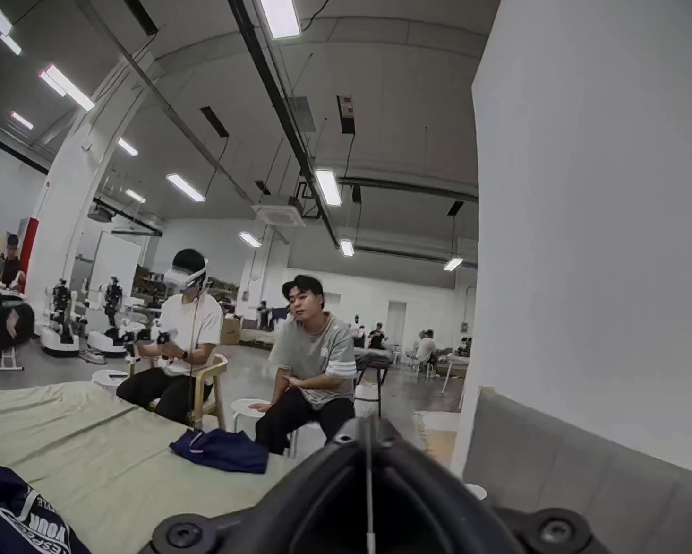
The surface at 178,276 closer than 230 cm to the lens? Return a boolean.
True

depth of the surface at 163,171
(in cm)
739.0 cm

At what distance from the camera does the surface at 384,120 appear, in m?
5.074 m

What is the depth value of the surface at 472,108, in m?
4.115 m

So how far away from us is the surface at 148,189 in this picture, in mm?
8548 mm

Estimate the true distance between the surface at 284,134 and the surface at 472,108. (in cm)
421.7 cm

